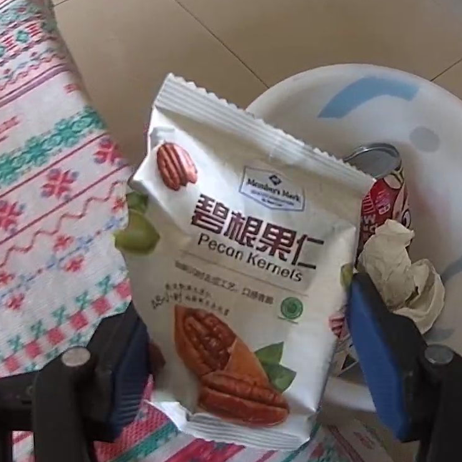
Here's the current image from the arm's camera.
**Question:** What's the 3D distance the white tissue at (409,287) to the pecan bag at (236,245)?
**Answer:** Around 172 millimetres.

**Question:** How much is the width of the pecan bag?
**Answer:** It measures about 68 millimetres.

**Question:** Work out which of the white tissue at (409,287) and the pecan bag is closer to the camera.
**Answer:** The pecan bag is in front.

